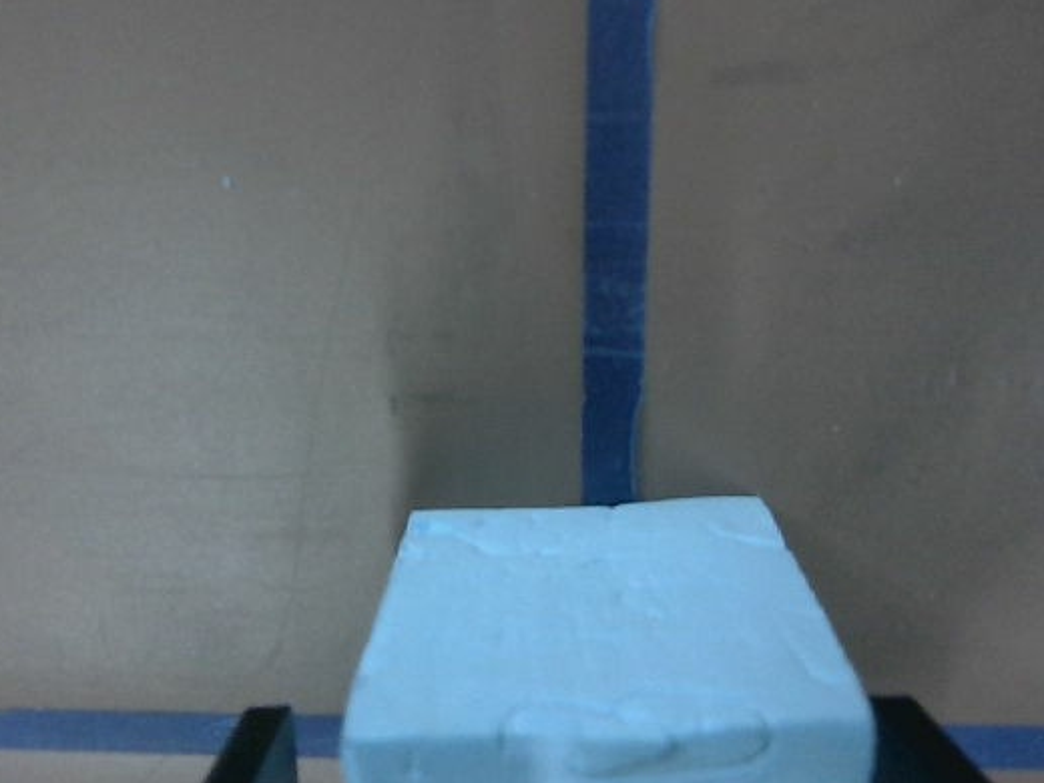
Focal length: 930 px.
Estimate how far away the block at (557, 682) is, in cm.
10.7
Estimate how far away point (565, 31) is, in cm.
13.4
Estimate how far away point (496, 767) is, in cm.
10.3
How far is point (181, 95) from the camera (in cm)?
13.9
